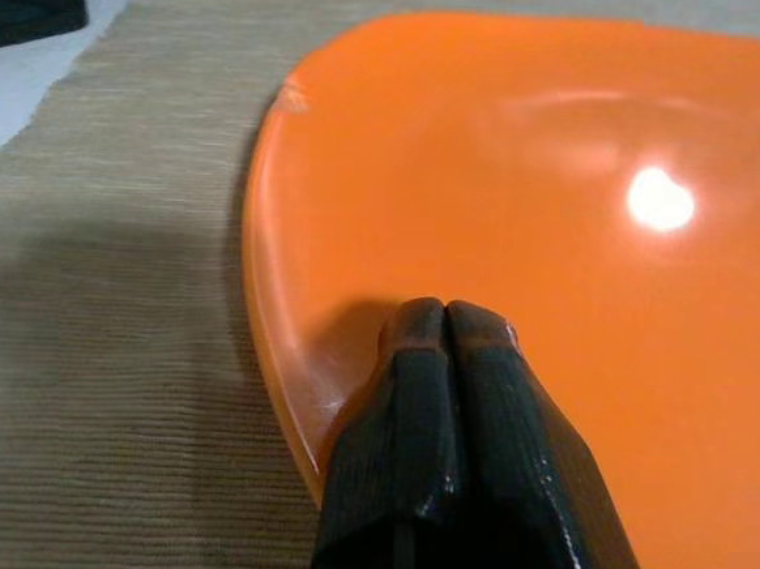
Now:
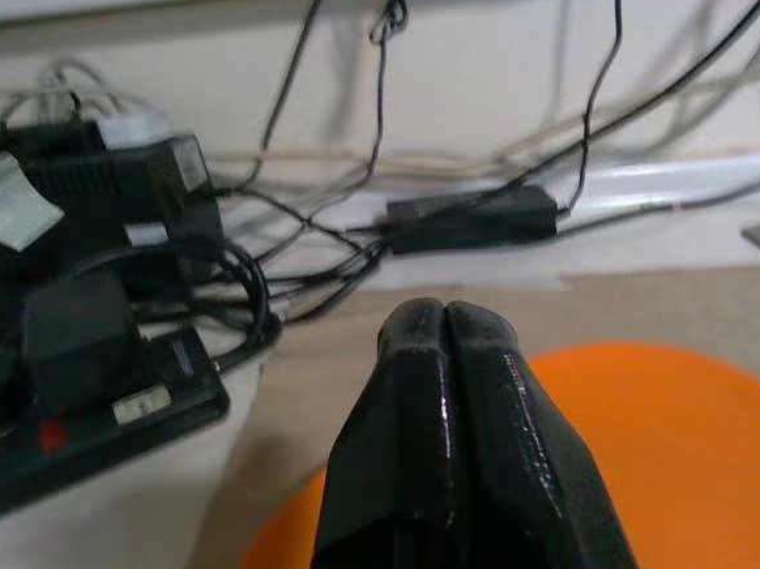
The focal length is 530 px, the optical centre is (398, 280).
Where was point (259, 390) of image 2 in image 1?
[129, 4]
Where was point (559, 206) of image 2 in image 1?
out of view
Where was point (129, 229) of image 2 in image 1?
out of view
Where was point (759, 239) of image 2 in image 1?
out of view
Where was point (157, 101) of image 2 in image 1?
out of view
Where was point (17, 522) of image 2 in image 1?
out of view
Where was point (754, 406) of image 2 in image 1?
[689, 39]
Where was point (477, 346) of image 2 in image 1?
on the gripper
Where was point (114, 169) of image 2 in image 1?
out of view
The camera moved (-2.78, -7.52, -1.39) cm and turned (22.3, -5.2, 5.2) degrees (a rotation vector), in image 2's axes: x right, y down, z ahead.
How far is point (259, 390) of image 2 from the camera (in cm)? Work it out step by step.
Same point in image 1: (129, 4)
Lens distortion: small
Corrected for the turn = (129, 4) rotated by (-22.3, 5.2, -5.2) degrees = (199, 256)
Disparity in y = 256 - 390 = -134 px
Pixels from centre = 256 - 280 = -24 px
Depth = (focal length * move down - pixels from centre * move ahead) / disparity = (530 * (-7.52) - (-24) * (-1.39)) / (-134) = (-3985.6 - 33.36) / (-134) = -4018.96 / (-134) = 30.0 cm
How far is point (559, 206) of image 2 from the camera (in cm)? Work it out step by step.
Same point in image 1: out of view, so can't triangulate
Depth: about 44.3 cm
